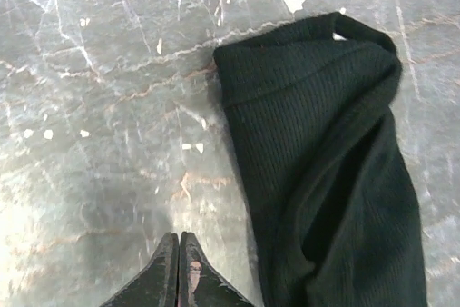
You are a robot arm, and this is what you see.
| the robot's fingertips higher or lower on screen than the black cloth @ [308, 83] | lower |
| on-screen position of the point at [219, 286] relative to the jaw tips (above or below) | below |
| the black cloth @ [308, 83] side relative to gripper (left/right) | right |
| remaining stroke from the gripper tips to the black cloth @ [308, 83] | 5 centimeters |
